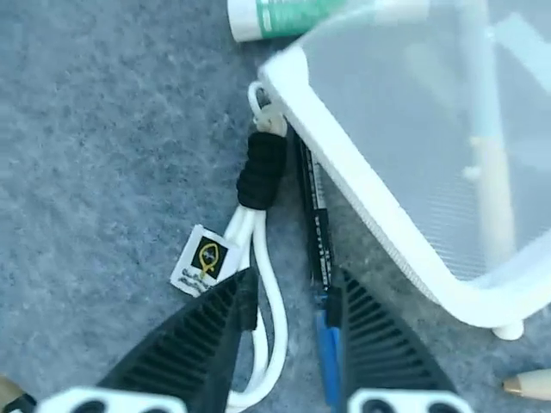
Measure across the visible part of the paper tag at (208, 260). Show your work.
Physical size ~ 3.0 cm
Edges: (192, 295), (221, 236)
Apparent size = sqrt((221 - 192)**2 + (295 - 236)**2) = 66 px
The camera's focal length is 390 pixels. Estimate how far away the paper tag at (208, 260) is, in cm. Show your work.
Depth = focal length * physical size / apparent size = 390 * 3.0 / 66 = 17.7 cm
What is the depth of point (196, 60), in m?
0.183
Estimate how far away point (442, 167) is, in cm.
16.2
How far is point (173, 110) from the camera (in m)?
0.183
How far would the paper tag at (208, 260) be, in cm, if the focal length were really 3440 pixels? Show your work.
Depth = focal length * physical size / apparent size = 3440 * 3.0 / 66 = 156.4 cm
